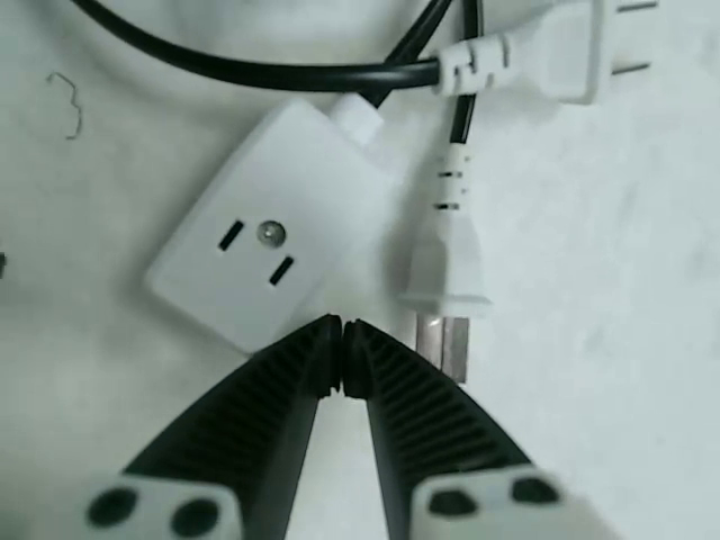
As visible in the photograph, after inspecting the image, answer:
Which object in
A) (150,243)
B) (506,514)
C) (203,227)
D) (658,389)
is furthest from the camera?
(658,389)

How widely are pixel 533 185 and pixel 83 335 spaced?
11.6 centimetres

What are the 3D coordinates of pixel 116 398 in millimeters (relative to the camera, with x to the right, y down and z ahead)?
(-63, 32, 126)

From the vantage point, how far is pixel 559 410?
0.140m

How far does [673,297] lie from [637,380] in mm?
25

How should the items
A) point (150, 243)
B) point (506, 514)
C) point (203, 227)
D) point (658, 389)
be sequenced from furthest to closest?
point (658, 389), point (150, 243), point (203, 227), point (506, 514)

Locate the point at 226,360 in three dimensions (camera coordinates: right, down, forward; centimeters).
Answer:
(-3.7, 2.3, 12.7)

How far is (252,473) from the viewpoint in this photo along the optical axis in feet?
0.263

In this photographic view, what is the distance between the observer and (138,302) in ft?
0.400

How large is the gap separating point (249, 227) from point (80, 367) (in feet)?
0.200

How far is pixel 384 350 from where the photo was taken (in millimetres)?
112

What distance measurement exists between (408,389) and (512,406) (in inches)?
2.05

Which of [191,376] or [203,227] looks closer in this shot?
[203,227]

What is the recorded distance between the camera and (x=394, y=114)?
12.0 cm

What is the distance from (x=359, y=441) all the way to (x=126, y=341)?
2.52 inches

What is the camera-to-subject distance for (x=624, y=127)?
0.127 m

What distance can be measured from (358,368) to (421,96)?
65 mm

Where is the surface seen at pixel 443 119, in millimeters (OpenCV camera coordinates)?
(17, -36, 122)

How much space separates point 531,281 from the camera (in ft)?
0.434

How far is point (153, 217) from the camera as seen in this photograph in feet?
0.389

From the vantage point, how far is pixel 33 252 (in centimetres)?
11.7

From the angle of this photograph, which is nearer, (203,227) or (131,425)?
(203,227)

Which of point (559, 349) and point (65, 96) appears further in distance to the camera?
point (559, 349)
